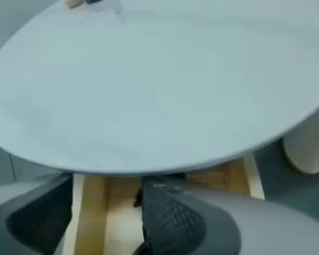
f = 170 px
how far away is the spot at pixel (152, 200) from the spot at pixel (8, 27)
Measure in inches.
It comes to 36.4 in.
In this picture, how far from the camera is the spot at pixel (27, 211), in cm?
Roughly 5.8 cm.
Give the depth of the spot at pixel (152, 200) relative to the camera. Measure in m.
I'd estimate 0.099 m.
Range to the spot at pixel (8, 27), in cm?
Looks like 46.7 cm.
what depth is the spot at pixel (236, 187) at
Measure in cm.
Estimated at 22.3 cm.
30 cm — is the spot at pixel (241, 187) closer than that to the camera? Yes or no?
Yes.
